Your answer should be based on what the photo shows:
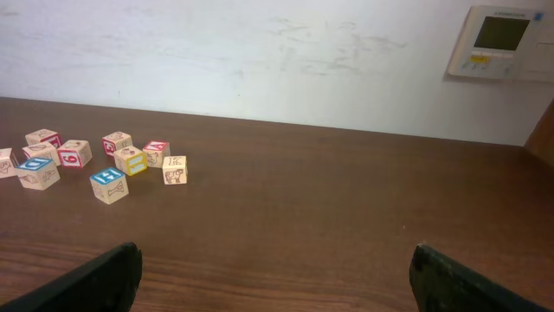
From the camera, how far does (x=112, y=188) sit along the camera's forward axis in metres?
0.351

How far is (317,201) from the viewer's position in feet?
1.307

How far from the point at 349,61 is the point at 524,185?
1.250 ft

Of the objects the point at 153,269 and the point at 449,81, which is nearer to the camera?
the point at 153,269

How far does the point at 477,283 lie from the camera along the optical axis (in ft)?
0.218

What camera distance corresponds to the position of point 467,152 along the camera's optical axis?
0.581 metres

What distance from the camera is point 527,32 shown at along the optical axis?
1.684 ft

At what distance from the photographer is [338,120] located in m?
0.627

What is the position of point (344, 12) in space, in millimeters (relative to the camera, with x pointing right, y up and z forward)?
(131, 264, 518)

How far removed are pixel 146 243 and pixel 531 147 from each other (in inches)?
30.84

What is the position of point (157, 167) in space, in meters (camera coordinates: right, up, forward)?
(-0.182, -0.020, 0.438)

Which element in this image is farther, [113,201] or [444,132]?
[444,132]

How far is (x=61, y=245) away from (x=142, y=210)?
87mm

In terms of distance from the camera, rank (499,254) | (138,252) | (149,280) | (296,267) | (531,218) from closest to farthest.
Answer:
(138,252), (149,280), (296,267), (499,254), (531,218)

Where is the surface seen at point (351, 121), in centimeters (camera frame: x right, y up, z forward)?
(17.1, 7.4, 62.8)

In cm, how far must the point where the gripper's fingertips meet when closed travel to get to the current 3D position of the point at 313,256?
23.5

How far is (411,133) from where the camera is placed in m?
0.636

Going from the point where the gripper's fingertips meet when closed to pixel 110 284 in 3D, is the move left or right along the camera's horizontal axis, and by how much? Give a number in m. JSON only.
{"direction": "left", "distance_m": 0.046}

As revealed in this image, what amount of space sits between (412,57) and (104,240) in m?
0.596

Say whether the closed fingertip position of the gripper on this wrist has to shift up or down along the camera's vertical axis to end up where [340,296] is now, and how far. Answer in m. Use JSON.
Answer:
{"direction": "down", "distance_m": 0.103}

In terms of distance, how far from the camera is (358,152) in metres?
0.541

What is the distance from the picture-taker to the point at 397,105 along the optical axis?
1.981 ft

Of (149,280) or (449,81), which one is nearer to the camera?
(149,280)

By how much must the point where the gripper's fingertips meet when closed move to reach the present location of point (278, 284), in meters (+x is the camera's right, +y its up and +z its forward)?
(0.004, -0.094, 0.183)

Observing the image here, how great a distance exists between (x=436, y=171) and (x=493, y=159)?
16.8 centimetres

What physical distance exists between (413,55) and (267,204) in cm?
42.2

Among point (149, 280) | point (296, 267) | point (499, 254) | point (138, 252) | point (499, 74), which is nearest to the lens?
point (138, 252)
